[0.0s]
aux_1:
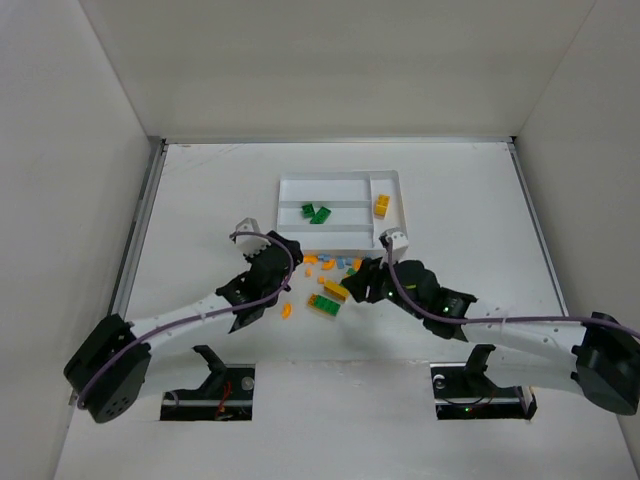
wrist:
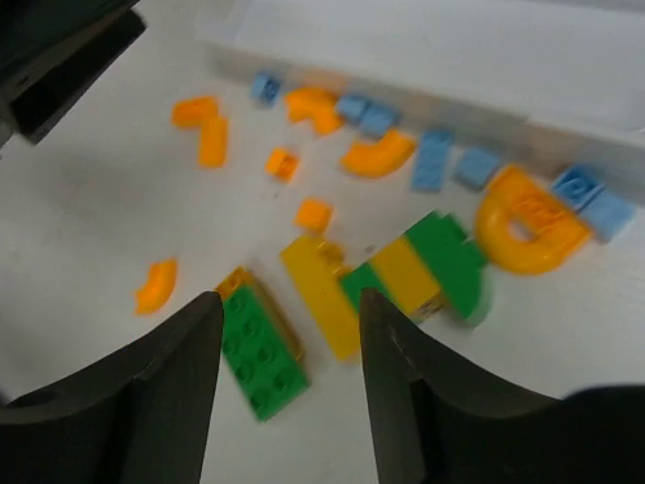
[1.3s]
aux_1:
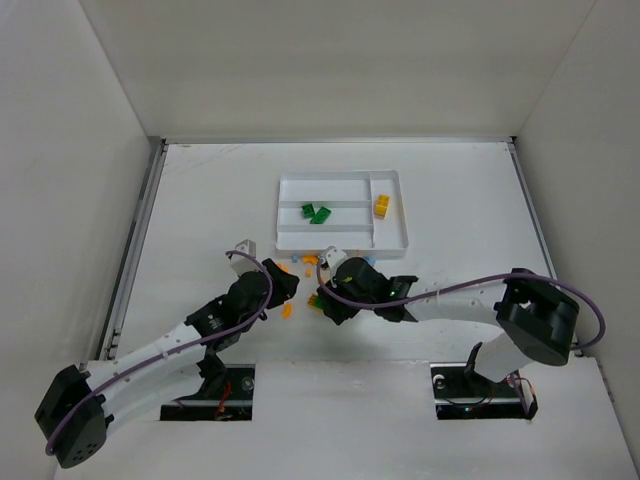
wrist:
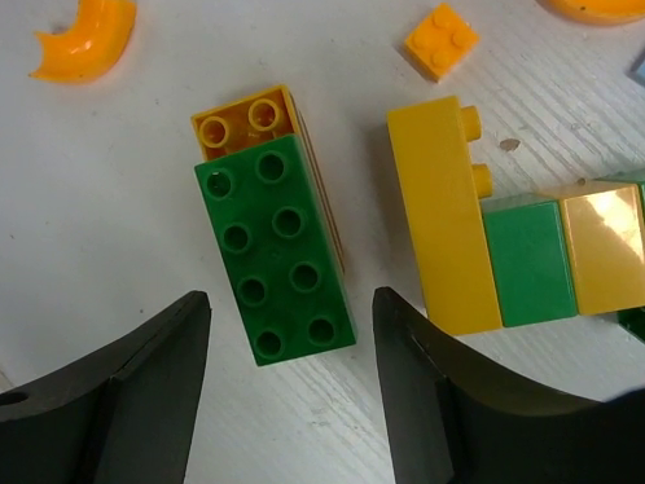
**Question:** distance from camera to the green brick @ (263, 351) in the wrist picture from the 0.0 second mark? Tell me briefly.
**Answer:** 25.6 cm or so.

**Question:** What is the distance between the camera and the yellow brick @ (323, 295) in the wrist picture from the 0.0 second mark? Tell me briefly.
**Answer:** Maybe 24.4 cm.

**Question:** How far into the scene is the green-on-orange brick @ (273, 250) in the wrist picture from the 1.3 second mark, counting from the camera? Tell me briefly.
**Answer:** Depth: 14.6 cm.

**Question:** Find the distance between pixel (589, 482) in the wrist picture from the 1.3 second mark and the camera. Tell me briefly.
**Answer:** Roughly 4.1 cm from the viewpoint.

